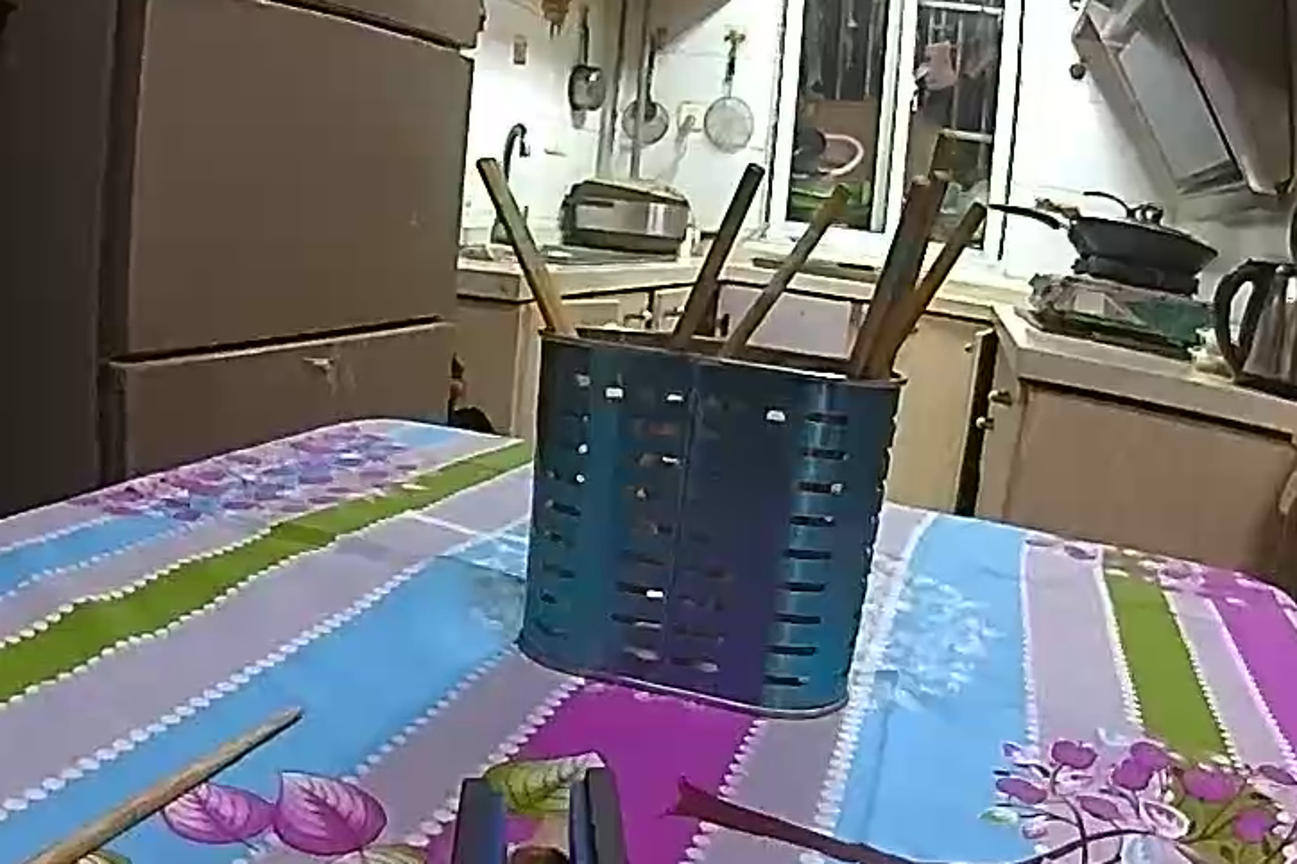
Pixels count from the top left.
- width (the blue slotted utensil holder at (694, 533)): 14.2 centimetres
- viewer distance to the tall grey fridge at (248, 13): 94.5 centimetres
